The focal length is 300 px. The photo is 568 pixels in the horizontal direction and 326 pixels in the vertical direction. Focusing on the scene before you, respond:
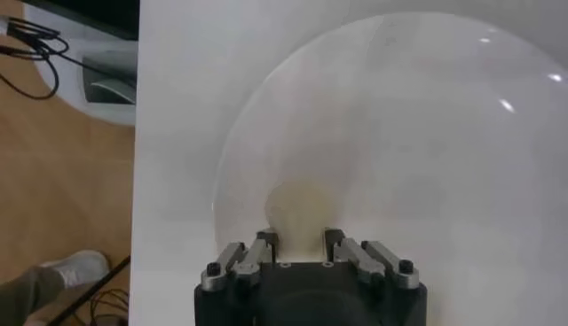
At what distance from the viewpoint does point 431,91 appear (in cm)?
23.6

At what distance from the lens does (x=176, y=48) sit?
25.7 cm

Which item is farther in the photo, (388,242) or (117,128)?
(117,128)

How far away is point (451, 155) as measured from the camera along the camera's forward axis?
0.242m

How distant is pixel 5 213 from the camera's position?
3.663 ft

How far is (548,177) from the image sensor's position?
9.24 inches

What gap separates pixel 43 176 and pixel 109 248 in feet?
1.198

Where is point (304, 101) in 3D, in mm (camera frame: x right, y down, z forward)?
(14, -53, 238)

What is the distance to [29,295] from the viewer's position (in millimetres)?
909

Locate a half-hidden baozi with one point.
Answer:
[297, 211]

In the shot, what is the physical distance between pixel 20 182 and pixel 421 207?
1.408 meters

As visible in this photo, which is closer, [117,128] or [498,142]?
[498,142]

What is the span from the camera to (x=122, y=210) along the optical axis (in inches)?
42.50

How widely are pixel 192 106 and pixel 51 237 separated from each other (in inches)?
48.12

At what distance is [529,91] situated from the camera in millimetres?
225

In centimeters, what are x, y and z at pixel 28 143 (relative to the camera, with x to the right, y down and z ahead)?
(-96.2, -8.7, 108.6)

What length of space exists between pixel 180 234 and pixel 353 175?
0.163 metres

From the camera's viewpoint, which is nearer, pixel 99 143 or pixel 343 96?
pixel 343 96
